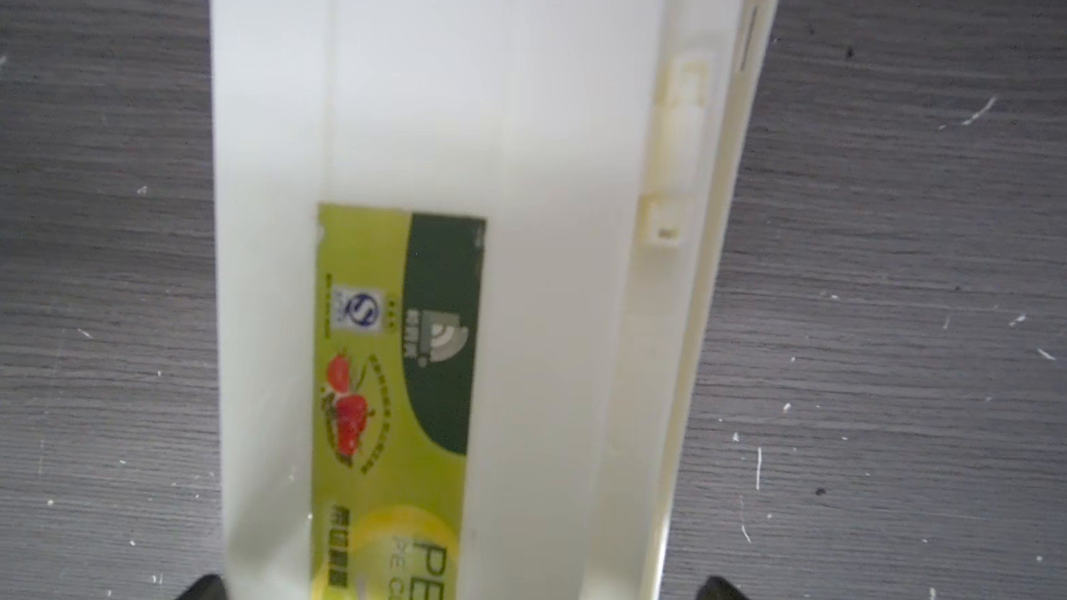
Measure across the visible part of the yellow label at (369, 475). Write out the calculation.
Real size: about 2.8 cm
Edges: (312, 473), (465, 480)
Size in the image = sqrt((465 - 312)^2 + (480 - 473)^2) = 153 px
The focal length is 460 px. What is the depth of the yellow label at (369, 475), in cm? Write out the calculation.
Depth = focal length * real size / size in the image = 460 * 2.8 / 153 = 8.4 cm
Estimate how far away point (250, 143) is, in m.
0.073
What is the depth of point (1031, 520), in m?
0.178
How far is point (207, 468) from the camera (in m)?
0.186
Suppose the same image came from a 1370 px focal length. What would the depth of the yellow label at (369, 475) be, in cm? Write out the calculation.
Depth = focal length * real size / size in the image = 1370 * 2.8 / 153 = 25.1 cm
